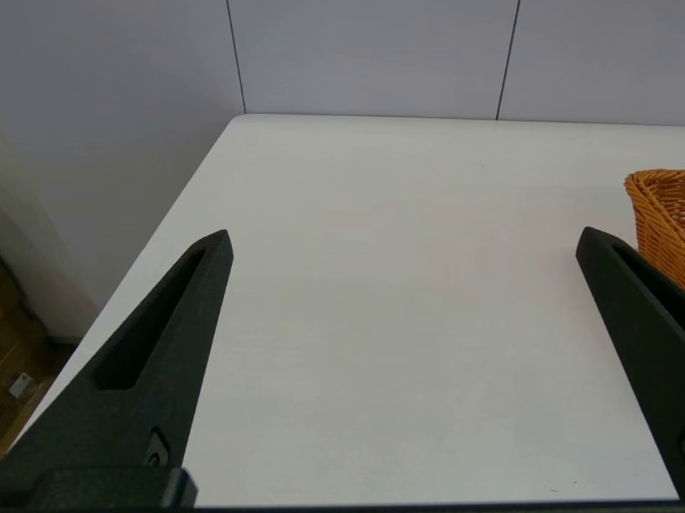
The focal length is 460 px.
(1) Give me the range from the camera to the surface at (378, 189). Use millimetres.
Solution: 545
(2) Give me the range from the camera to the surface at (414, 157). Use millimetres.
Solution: 605
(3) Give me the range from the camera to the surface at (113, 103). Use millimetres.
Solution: 711
